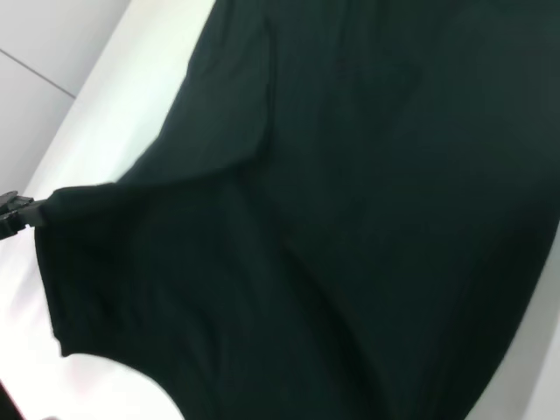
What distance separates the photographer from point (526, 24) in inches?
11.29

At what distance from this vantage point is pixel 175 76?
0.600 metres

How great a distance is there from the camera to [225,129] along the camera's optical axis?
0.453 metres

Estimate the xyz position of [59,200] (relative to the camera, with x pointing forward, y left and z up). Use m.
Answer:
(0.440, 0.186, 0.009)

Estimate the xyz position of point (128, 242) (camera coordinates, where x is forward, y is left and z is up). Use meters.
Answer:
(0.451, 0.133, -0.026)

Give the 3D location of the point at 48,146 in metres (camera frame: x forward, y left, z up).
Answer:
(0.912, 0.403, 0.111)

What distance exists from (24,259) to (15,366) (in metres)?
0.182

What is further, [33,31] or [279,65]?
[33,31]

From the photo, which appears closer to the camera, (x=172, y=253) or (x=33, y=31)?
(x=172, y=253)

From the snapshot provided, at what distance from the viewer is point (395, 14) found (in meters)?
0.367

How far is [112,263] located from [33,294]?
0.191m

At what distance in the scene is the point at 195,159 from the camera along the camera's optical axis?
0.460 m

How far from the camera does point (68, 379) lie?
442 mm

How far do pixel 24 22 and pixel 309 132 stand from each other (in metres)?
0.699

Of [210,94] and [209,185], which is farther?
[210,94]

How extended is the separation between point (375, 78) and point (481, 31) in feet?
0.230

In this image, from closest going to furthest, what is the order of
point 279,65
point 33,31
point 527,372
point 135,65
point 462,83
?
point 527,372
point 462,83
point 279,65
point 135,65
point 33,31

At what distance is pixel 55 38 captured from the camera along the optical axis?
0.891 m

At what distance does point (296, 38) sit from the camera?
44.7 centimetres

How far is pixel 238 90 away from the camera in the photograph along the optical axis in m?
0.472

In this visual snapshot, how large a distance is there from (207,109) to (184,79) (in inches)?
3.65

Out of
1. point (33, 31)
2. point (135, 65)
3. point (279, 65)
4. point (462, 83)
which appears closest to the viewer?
point (462, 83)

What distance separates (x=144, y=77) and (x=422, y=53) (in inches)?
17.19
